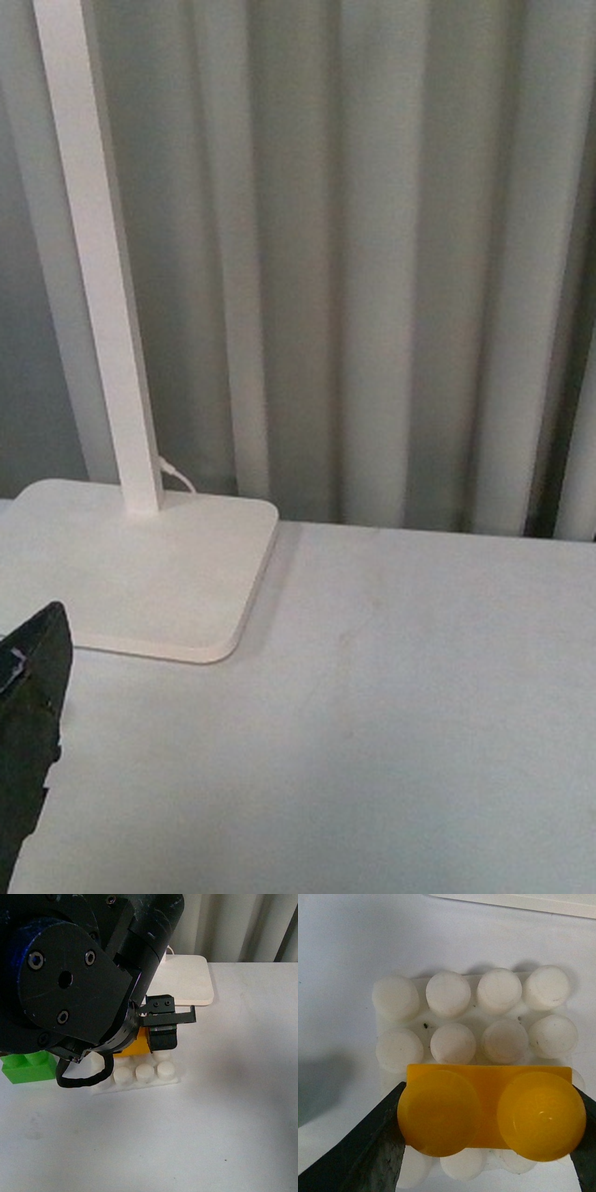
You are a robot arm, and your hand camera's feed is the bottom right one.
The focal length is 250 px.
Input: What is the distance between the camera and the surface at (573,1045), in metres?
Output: 0.153 metres.
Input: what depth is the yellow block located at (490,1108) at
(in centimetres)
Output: 8.8 centimetres.
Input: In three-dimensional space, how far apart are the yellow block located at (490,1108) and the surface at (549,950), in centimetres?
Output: 14.9 centimetres.
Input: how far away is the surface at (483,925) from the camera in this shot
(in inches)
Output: 7.3 inches.
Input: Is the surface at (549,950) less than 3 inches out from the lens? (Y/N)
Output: N.
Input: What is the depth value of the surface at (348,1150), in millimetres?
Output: 65 millimetres.
